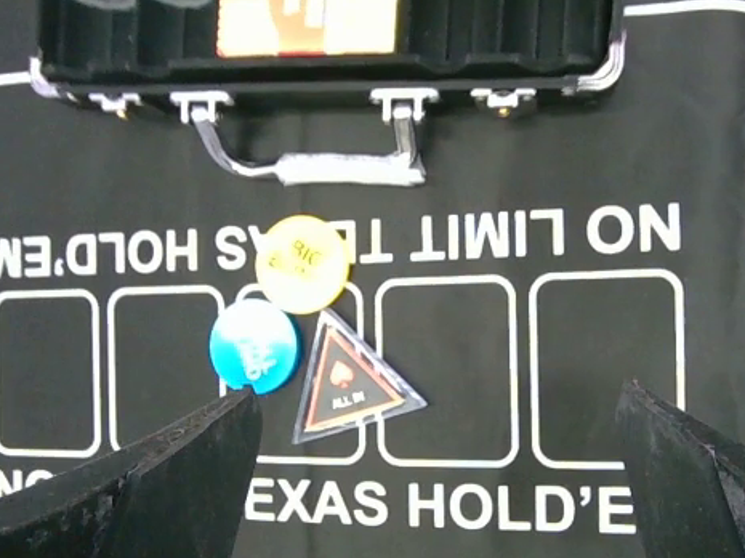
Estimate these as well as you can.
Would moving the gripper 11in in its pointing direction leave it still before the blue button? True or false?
false
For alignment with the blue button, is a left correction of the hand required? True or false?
true
